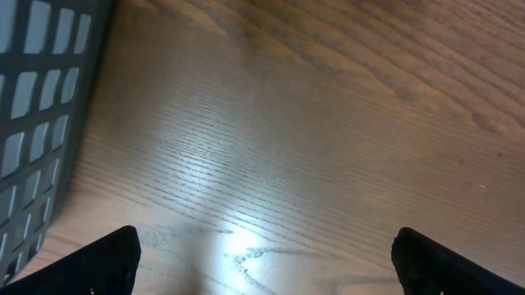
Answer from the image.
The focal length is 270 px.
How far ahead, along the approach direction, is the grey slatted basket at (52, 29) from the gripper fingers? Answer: 8.6 centimetres
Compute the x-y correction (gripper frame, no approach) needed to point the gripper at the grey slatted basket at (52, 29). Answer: left: 11.4 centimetres, up: 6.7 centimetres
